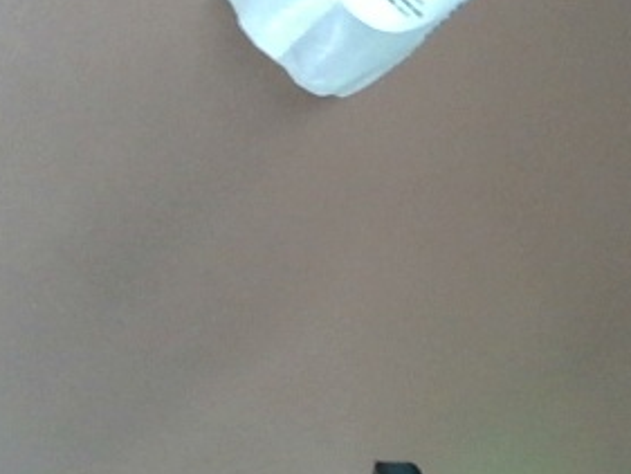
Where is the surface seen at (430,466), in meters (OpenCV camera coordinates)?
(0.063, 0.130, 0.522)

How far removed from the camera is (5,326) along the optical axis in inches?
18.24

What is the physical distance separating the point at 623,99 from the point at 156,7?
208 mm

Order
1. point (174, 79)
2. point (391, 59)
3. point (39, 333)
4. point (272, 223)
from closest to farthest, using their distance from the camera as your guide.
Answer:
1. point (391, 59)
2. point (174, 79)
3. point (272, 223)
4. point (39, 333)

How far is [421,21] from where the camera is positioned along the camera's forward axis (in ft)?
1.012

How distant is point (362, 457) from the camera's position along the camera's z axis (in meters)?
0.519

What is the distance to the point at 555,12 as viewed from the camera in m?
0.379

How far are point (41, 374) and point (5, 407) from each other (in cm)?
3.7

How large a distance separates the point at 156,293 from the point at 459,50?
7.63 inches

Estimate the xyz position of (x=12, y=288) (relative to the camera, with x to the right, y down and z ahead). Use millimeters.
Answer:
(-162, 28, 449)

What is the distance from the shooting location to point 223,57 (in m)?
0.383

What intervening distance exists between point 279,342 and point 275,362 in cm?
1.4

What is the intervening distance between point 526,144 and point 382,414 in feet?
0.575

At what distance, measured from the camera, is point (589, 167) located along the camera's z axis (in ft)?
1.376

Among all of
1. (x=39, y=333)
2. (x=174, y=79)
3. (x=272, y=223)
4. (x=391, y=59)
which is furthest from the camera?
(x=39, y=333)

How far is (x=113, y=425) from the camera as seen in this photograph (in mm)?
504

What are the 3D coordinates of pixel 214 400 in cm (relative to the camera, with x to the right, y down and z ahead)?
(-5.8, 9.2, 49.4)

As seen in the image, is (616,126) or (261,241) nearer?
(616,126)

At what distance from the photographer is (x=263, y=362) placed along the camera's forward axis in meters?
0.479

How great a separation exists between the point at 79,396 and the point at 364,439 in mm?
164

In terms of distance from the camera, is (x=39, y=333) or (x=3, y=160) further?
(x=39, y=333)

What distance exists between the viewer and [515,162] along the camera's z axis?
417mm

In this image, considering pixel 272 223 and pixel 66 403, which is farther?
pixel 66 403
